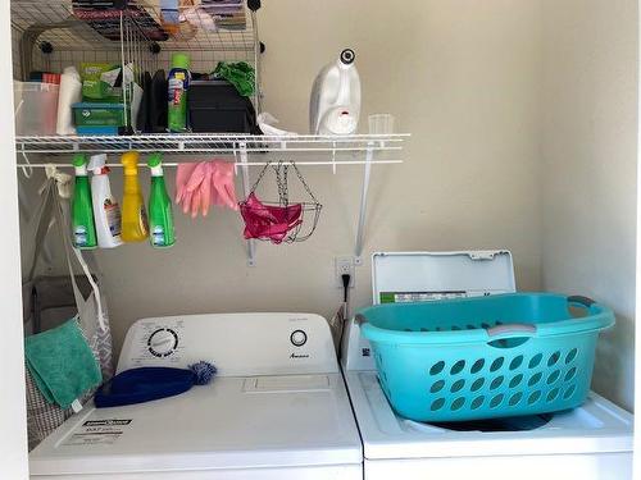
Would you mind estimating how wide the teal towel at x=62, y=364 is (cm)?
About 20.1 cm
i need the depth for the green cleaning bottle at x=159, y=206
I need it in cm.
About 221.3 cm
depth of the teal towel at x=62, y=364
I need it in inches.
About 83.3 in
